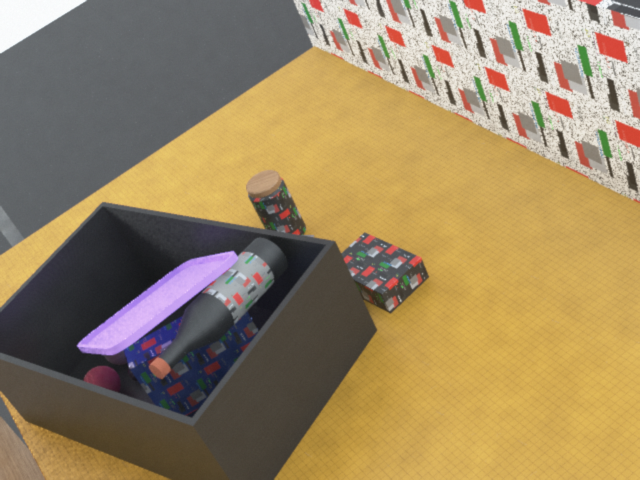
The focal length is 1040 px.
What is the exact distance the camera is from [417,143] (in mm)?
2244

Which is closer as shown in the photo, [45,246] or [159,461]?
[159,461]

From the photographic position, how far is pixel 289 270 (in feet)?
6.08

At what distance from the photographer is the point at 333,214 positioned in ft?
7.09

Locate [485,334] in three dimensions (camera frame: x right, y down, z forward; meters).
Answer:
(0.279, 0.159, 1.752)

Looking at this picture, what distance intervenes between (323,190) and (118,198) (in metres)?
0.57

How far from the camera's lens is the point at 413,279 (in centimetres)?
188.4

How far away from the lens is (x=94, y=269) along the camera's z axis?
82.24 inches

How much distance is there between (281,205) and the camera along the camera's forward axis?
2074mm

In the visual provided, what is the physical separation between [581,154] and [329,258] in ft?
1.79

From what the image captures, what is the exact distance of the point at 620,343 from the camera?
1.63m

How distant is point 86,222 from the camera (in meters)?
2.06

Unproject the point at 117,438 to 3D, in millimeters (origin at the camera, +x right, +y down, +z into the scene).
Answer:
(-344, 338, 1768)

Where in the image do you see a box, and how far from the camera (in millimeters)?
(384, 271), 1886 millimeters

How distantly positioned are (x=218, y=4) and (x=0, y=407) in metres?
2.67

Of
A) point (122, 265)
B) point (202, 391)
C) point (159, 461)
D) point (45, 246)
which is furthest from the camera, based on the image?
point (45, 246)

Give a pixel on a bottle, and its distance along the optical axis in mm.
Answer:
(224, 302), 1704 mm

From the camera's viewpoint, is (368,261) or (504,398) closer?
(504,398)

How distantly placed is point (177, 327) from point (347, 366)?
0.30 meters
